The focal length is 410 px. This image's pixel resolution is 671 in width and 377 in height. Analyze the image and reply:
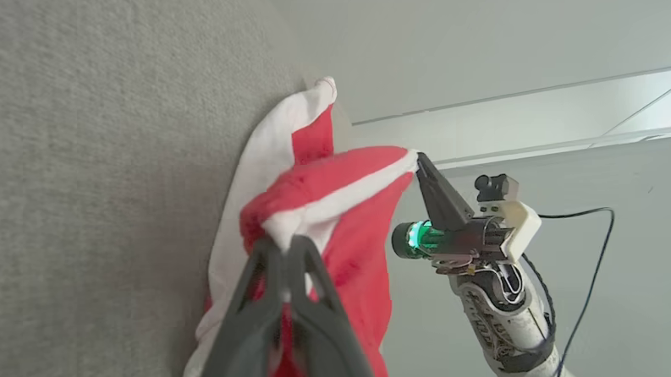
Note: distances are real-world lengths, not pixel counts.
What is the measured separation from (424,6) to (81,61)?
0.80 m

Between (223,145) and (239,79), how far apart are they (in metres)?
0.06

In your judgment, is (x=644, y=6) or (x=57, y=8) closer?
(x=57, y=8)

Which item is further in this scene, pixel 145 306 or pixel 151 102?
pixel 151 102

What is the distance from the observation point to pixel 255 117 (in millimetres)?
281

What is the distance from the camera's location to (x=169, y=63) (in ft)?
0.58

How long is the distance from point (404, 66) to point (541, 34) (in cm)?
29.7

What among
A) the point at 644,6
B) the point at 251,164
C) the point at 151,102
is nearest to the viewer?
the point at 151,102

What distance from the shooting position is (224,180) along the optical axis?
216mm

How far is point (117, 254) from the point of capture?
12.5 centimetres

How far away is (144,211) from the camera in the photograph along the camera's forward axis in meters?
0.14

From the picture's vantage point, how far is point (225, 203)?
0.691 feet

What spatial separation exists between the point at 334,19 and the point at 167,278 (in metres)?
0.76

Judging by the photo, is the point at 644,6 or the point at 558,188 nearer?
the point at 644,6

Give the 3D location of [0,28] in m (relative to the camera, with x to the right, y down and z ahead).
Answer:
(-0.084, -0.041, 0.097)

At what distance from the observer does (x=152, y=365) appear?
134 millimetres

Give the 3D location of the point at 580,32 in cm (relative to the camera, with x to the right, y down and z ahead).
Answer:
(53.8, -34.3, 97.5)

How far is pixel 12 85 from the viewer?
9.7 cm

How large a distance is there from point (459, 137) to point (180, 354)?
1375 millimetres

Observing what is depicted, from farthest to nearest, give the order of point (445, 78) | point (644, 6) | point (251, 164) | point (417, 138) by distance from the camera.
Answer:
1. point (417, 138)
2. point (445, 78)
3. point (644, 6)
4. point (251, 164)

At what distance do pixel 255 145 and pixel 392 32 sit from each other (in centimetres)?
71.3

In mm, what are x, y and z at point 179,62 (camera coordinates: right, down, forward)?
(-71, -58, 187)

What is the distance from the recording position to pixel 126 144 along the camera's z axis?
13.9cm
